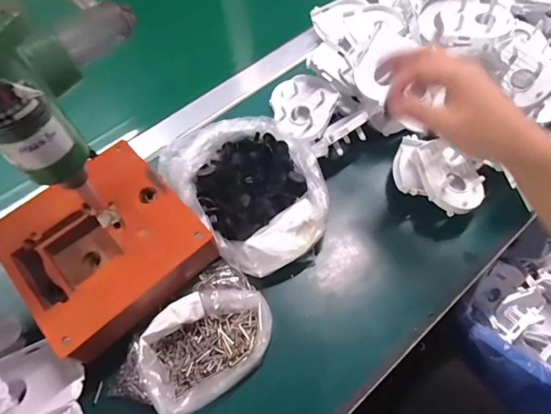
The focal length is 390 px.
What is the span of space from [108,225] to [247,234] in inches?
5.09

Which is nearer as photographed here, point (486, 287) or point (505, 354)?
point (505, 354)

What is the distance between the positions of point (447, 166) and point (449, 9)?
0.716 ft

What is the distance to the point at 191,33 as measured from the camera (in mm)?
1069

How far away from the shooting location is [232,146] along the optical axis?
463mm

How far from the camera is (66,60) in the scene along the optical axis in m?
0.246

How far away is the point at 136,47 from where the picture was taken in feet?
3.474

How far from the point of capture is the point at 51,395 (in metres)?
0.339

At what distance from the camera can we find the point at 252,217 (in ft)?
1.295

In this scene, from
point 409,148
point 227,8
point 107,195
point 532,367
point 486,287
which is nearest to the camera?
point 107,195

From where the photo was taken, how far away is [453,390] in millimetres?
499

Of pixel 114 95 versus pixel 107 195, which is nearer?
pixel 107 195

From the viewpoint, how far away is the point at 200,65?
44.43 inches

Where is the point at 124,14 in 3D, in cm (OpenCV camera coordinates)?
(-9.8, -12.5, 25.9)

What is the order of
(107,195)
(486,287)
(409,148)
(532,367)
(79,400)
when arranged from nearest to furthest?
(79,400)
(107,195)
(409,148)
(532,367)
(486,287)

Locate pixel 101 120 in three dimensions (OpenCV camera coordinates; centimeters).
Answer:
(-48.5, -24.1, 111.7)

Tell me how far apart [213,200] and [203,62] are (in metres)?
0.828

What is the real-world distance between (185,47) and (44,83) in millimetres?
939

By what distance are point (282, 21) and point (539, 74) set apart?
80.1cm

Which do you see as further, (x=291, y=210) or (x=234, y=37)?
(x=234, y=37)

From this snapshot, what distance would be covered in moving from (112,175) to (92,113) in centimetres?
82.2

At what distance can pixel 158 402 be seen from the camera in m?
0.331

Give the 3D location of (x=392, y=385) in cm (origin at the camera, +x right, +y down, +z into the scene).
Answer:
(15.2, 23.3, 50.6)
